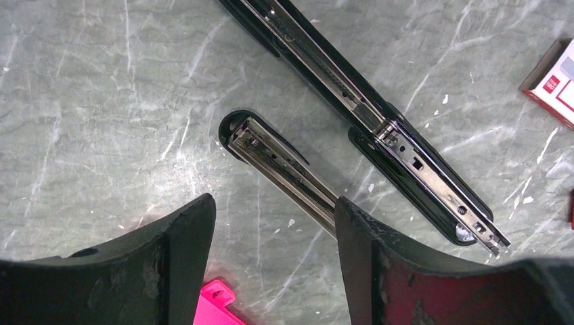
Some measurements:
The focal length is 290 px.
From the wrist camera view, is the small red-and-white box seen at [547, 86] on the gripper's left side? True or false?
false
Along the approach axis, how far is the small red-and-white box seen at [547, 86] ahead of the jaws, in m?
0.089 metres
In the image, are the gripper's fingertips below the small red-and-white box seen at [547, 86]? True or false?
true
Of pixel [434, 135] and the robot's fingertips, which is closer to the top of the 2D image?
pixel [434, 135]
